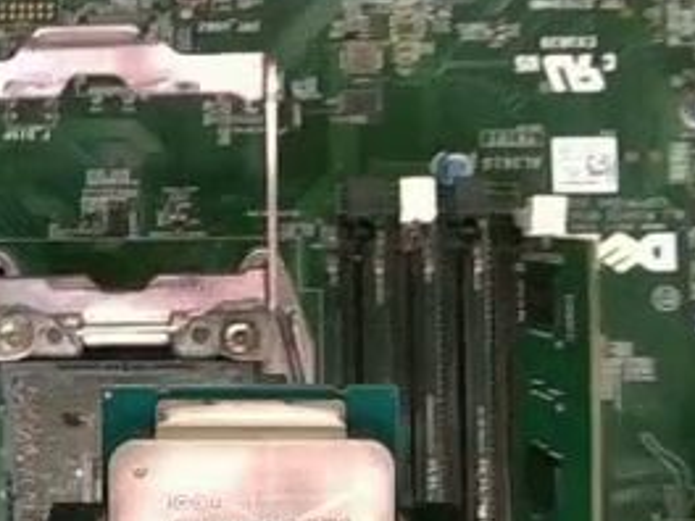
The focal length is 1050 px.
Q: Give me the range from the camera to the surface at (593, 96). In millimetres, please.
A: ~223 millimeters
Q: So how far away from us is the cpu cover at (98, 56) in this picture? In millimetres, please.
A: ~209 millimeters
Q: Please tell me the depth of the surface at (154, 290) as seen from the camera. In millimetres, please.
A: ~210 millimeters
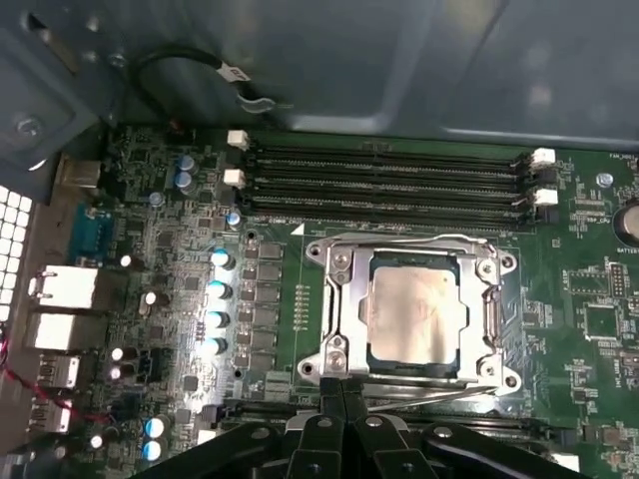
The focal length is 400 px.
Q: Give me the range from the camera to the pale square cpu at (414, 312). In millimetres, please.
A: ~180 millimeters
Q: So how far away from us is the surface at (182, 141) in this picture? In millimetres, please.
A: ~206 millimeters
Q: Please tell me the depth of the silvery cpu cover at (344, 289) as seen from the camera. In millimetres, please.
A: ~185 millimeters
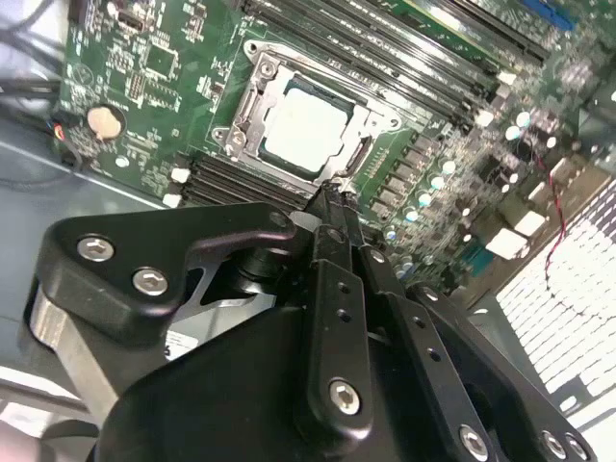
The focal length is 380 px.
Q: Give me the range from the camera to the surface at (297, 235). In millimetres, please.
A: ~117 millimeters
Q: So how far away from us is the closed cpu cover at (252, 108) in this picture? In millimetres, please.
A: ~226 millimeters
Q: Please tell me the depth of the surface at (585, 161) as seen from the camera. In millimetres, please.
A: ~230 millimeters
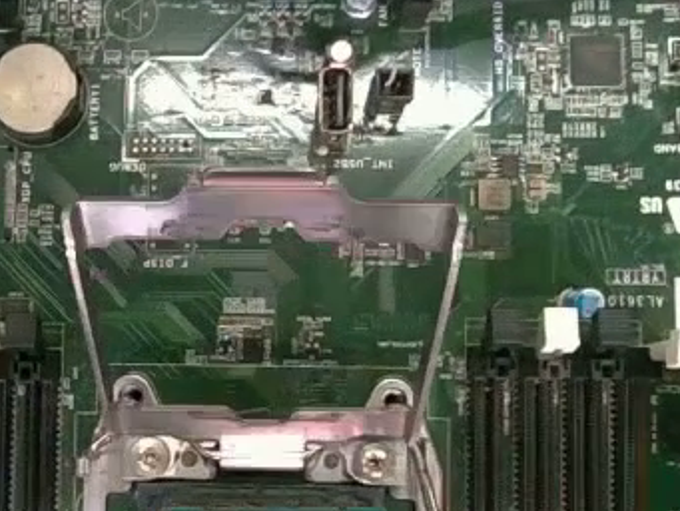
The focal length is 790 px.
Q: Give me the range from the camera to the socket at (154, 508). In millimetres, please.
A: ~154 millimeters
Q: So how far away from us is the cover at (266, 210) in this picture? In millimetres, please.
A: ~172 millimeters
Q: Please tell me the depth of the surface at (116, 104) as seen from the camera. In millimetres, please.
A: ~173 millimeters
